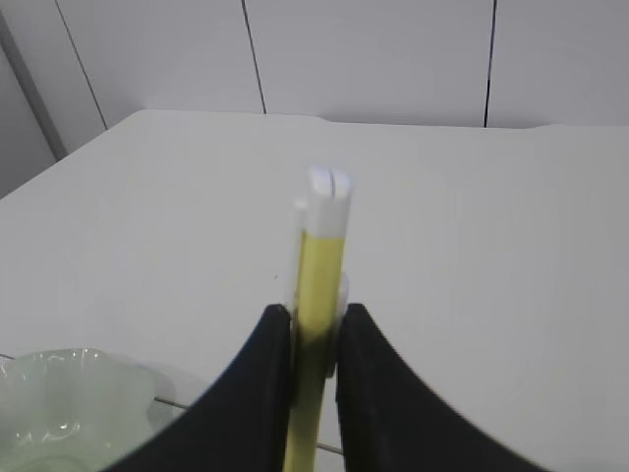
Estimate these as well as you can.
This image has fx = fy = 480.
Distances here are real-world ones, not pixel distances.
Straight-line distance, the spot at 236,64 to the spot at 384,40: 0.28 m.
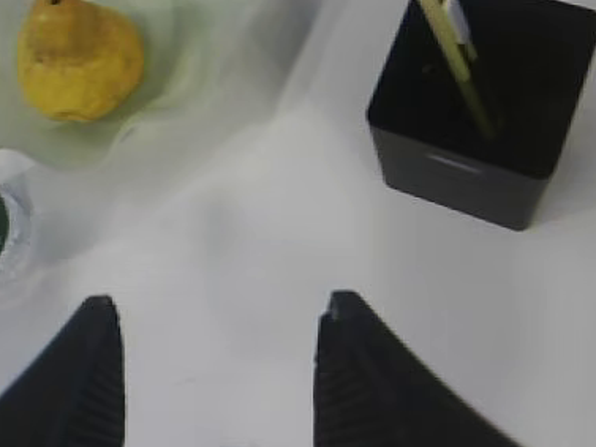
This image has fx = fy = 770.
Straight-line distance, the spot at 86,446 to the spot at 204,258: 0.34 m.
